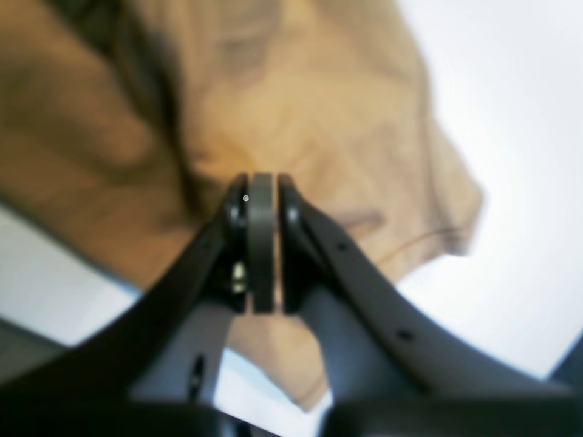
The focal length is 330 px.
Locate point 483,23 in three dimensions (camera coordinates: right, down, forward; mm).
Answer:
(118, -121, 213)

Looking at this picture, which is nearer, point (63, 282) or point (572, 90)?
point (63, 282)

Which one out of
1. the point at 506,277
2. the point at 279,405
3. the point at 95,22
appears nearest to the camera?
the point at 95,22

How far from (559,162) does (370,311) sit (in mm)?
311

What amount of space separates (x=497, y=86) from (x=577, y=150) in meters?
0.123

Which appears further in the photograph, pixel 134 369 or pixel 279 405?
pixel 279 405

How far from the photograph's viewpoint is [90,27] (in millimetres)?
126

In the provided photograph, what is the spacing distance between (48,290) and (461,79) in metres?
0.257

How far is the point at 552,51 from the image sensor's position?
247 mm

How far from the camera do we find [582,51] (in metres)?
0.262

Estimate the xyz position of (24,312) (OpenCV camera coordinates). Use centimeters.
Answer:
(-11.4, 4.0, 13.3)

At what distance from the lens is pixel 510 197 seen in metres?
0.273

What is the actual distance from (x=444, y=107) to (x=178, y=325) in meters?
0.217

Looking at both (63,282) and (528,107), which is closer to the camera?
(63,282)

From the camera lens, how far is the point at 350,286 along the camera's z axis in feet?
0.227

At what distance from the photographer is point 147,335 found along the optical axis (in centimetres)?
5.6

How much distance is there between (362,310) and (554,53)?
11.35 inches

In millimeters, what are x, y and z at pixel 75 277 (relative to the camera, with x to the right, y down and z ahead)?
(-95, 26, 138)

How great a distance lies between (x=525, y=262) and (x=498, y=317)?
5.4cm

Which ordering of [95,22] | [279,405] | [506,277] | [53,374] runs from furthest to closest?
[506,277]
[279,405]
[95,22]
[53,374]

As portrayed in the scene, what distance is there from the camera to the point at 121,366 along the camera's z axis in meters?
0.049

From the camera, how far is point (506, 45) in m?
0.227

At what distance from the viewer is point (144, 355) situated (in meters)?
0.051
